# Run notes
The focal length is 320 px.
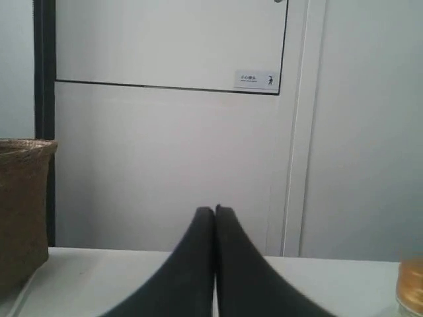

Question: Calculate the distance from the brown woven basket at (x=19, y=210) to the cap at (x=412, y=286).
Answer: Approx. 58.8 centimetres.

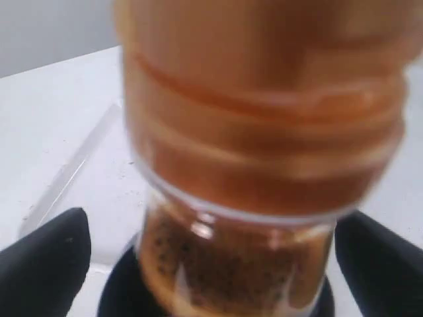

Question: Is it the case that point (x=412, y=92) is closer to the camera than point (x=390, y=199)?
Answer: No.

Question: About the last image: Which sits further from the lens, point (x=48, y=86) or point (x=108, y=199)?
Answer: Point (x=48, y=86).

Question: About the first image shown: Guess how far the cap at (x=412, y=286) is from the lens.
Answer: Approx. 41.5 centimetres.

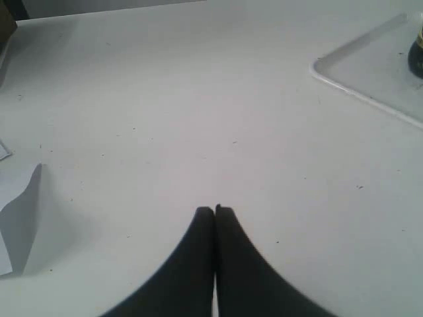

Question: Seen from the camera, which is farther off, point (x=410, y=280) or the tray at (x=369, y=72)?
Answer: The tray at (x=369, y=72).

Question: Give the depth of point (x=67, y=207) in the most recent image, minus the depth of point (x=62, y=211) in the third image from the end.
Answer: -89.1 centimetres.

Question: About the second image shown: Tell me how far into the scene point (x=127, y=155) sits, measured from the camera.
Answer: Approx. 38.0 centimetres.

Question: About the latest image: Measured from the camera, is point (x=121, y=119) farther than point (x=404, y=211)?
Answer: Yes.

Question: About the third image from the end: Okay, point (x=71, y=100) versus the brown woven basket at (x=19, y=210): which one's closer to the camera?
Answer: The brown woven basket at (x=19, y=210).

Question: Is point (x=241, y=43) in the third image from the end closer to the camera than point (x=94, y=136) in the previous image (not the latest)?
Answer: No.

